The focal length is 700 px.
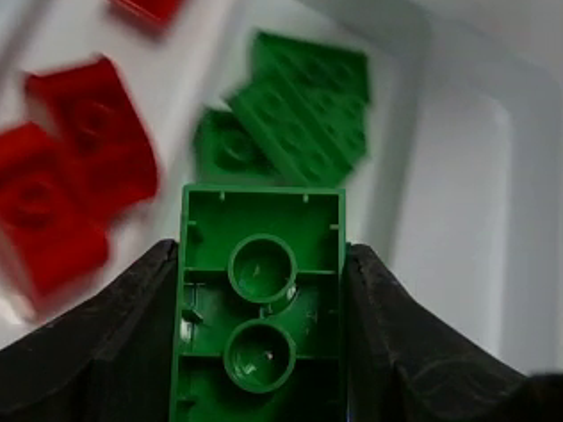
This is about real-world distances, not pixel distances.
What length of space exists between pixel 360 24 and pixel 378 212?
106 millimetres

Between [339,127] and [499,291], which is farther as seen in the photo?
[499,291]

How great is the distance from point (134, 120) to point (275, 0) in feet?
0.450

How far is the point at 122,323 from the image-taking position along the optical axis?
98mm

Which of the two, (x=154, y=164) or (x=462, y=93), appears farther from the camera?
(x=462, y=93)

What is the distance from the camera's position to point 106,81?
10.51 inches

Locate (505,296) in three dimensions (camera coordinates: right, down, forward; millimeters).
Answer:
(118, 45, 368)

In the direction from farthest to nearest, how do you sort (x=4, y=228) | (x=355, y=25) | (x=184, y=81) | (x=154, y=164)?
(x=355, y=25) → (x=184, y=81) → (x=154, y=164) → (x=4, y=228)

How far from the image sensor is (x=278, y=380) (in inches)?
4.83

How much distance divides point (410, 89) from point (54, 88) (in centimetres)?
20.5

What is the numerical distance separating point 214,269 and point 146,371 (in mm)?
27

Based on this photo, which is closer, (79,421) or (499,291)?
(79,421)

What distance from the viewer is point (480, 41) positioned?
14.73 inches

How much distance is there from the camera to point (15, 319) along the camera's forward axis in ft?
0.860

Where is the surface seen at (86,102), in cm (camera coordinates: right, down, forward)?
(-7.3, -4.1, 26.1)

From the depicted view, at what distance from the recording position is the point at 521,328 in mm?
349

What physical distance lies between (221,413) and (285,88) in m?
0.215

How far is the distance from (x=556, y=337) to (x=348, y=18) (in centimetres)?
19.4

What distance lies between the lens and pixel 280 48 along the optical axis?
1.138 feet

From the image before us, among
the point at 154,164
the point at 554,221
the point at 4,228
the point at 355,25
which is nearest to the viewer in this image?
the point at 4,228

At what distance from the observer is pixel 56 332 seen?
95 millimetres

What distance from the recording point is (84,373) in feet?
0.264

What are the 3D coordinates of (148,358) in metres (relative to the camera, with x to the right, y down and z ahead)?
(-0.020, 0.022, 0.108)
